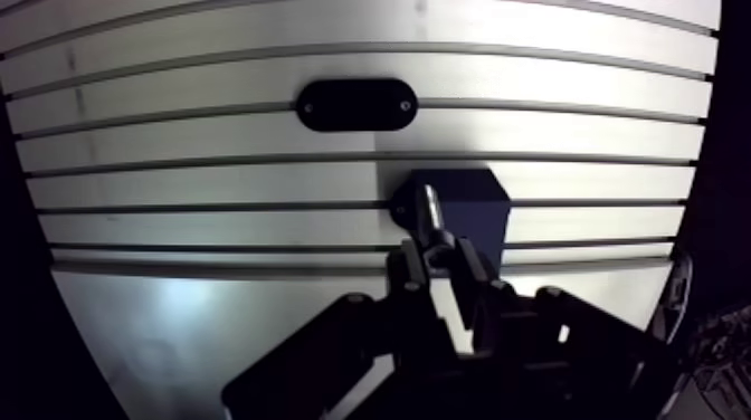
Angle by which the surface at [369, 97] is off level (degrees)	3 deg
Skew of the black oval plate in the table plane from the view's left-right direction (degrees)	0 deg
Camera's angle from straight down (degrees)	26 deg
